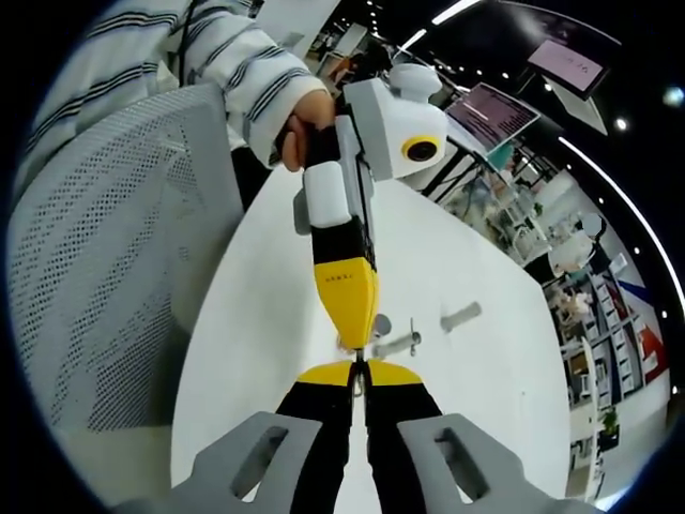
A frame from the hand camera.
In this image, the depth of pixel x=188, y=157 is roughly 148 millimeters.
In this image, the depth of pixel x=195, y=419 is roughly 115 millimeters.
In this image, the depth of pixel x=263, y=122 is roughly 145 millimeters.
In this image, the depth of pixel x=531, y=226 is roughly 2639 millimeters.
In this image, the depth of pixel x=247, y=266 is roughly 220 millimeters.
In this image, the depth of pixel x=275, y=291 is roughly 221 millimeters.
